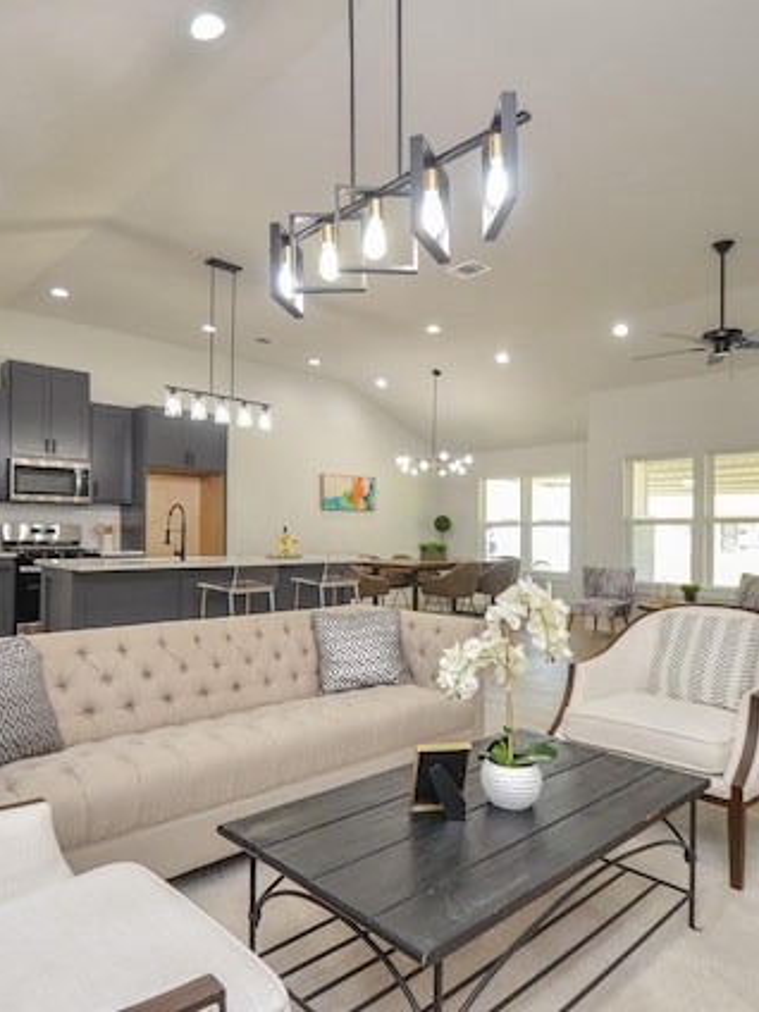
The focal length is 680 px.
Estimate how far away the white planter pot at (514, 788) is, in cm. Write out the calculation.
Edge pixels: (478, 780), (543, 780)
Real span ≈ 17.3 cm
Apparent span = 543 - 478 = 65 px
Distance from the camera = focal length · real span / apparent span = 680 · 17.3 / 65 = 181.0 cm
